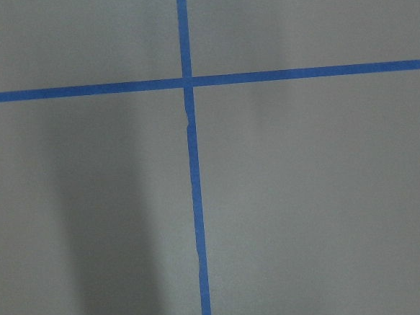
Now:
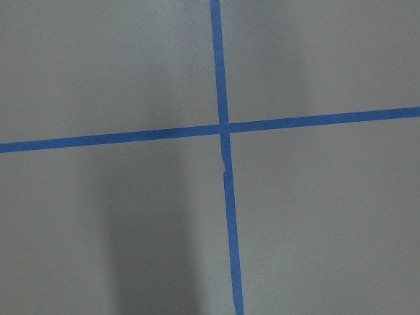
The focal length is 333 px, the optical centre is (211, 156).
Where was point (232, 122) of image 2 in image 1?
[195, 75]
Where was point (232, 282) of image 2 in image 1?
[195, 231]
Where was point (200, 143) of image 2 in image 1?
[163, 97]
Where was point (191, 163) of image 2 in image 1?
[154, 117]
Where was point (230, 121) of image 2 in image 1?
[193, 75]
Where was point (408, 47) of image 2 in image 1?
[365, 4]
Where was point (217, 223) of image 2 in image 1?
[180, 176]
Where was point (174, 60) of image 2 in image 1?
[135, 10]
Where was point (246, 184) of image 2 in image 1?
[208, 138]
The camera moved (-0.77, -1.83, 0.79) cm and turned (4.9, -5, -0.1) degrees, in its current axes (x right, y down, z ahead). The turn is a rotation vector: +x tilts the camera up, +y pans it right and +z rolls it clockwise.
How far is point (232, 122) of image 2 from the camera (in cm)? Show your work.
In image 1: (195, 75)
Lens distortion: small
Corrected for the turn = (195, 75) rotated by (-4.9, 5, 0.1) degrees = (224, 105)
Disparity in y = 105 − 122 = -17 px
Pixels from centre = 105 − 156 = -51 px
Depth = (focal length × move down − pixels from centre × move ahead) / disparity = (333 × (-1.83) − (-51) × 0.79) / (-17) = (-609.39 − (-40.29)) / (-17) = -569.1 / (-17) = 33.5 cm
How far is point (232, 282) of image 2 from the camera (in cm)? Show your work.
In image 1: (195, 231)
Lens distortion: small
Corrected for the turn = (195, 231) rotated by (-4.9, 5, 0.1) degrees = (224, 262)
Disparity in y = 262 − 282 = -20 px
Pixels from centre = 262 − 156 = 106 px
Depth = (focal length × move down − pixels from centre × move ahead) / disparity = (333 × (-1.83) − 106 × 0.79) / (-20) = (-609.39 − 83.74) / (-20) = -693.13 / (-20) = 34.7 cm
